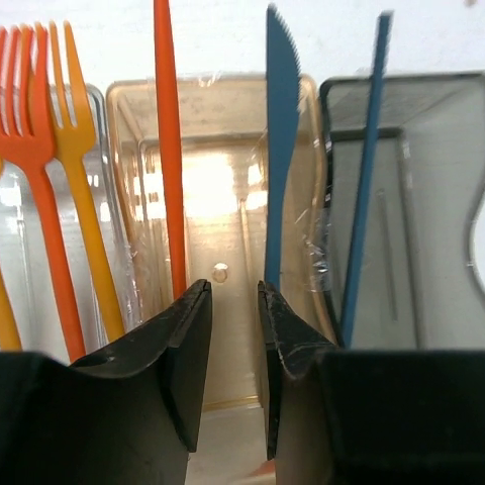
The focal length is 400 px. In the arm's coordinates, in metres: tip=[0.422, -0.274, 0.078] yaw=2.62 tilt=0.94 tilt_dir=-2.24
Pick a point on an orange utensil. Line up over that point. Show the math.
Orange utensil: at (27, 147)
Going straight down, the gripper lands at: (214, 282)
Error right in the image ≈ -0.075 m
Error up in the image ≈ 0.052 m
Image right, in the arm's axes = (cos(yaw), sin(yaw)) = (cos(2.62), sin(2.62)) = (-0.867, 0.498)
Image up, in the arm's axes = (-sin(yaw), cos(yaw)) = (-0.498, -0.867)
Move = error right × image right + error up × image up = -0.075 × (-0.867, 0.498) + 0.052 × (-0.498, -0.867) = (0.039, -0.082) m
Goal = tip + move = (0.422, -0.274) + (0.039, -0.082) = (0.461, -0.356) m
Length of the move = √(0.039² + (-0.082)²) = 0.091 m
Already lined up (within 0.02 m)? 0.091 ≥ 0.02, so no
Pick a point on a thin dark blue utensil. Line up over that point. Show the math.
Thin dark blue utensil: at (355, 258)
Going straight down, the gripper lands at: (214, 282)
Error right in the image ≈ 0.061 m
Error up in the image ≈ 0.013 m
Image right, in the arm's axes = (cos(yaw), sin(yaw)) = (cos(2.62), sin(2.62)) = (-0.867, 0.498)
Image up, in the arm's axes = (-sin(yaw), cos(yaw)) = (-0.498, -0.867)
Move = error right × image right + error up × image up = 0.061 × (-0.867, 0.498) + 0.013 × (-0.498, -0.867) = (-0.059, 0.019) m
Goal = tip + move = (0.422, -0.274) + (-0.059, 0.019) = (0.363, -0.255) m
Length of the move = √((-0.059)² + 0.019²) = 0.062 m
Already lined up (within 0.02 m)? 0.062 ≥ 0.02, so no
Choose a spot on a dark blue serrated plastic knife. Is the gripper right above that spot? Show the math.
Dark blue serrated plastic knife: at (283, 70)
Going straight down, the gripper lands at: (214, 282)
Error right in the image ≈ 0.018 m
Error up in the image ≈ 0.084 m
Image right, in the arm's axes = (cos(yaw), sin(yaw)) = (cos(2.62), sin(2.62)) = (-0.867, 0.498)
Image up, in the arm's axes = (-sin(yaw), cos(yaw)) = (-0.498, -0.867)
Move = error right × image right + error up × image up = 0.018 × (-0.867, 0.498) + 0.084 × (-0.498, -0.867) = (-0.057, -0.064) m
Goal = tip + move = (0.422, -0.274) + (-0.057, -0.064) = (0.365, -0.338) m
Length of the move = √((-0.057)² + (-0.064)²) = 0.086 m
Lined up (within 0.02 m)? 0.086 ≥ 0.02, so no
